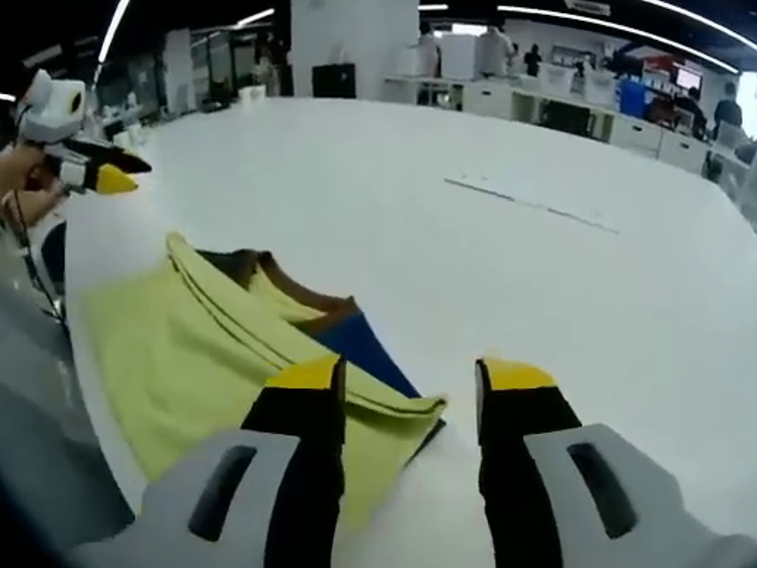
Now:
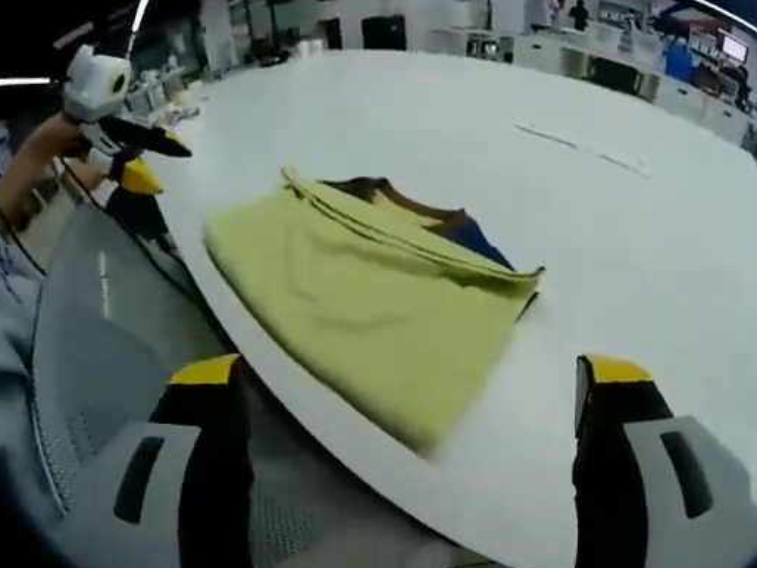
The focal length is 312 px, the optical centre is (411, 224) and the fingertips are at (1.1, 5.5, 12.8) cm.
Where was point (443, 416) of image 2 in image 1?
out of view
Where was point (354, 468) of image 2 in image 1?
out of view
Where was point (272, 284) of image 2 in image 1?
[130, 381]
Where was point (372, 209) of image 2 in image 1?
[242, 294]
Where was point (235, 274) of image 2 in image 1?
[102, 364]
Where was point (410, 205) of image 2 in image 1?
[292, 289]
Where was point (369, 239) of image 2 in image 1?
[230, 334]
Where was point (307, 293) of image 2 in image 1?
[160, 396]
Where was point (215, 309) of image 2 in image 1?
[86, 400]
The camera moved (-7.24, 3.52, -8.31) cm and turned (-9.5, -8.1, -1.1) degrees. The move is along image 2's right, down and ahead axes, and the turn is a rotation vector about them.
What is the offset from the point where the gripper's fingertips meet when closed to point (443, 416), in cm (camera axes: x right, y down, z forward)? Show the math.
In image 1: out of view, so can't triangulate
Depth by eye ~ 18.7 cm
Right of the camera ~ 2.2 cm
Down from the camera ~ 13.4 cm
Offset = (right, down, depth) - fingertips = (2.2, 13.4, 18.7) - (1.1, 5.5, 12.8) = (1.1, 7.9, 5.9) cm
Would the fingertips close on that exact spot? no
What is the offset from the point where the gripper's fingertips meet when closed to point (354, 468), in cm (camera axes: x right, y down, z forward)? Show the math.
In image 1: out of view, so can't triangulate
Depth by eye ~ 16.1 cm
Right of the camera ~ -3.8 cm
Down from the camera ~ 16.6 cm
Offset = (right, down, depth) - fingertips = (-3.8, 16.6, 16.1) - (1.1, 5.5, 12.8) = (-4.9, 11.1, 3.3) cm
Would the fingertips close on that exact spot? no
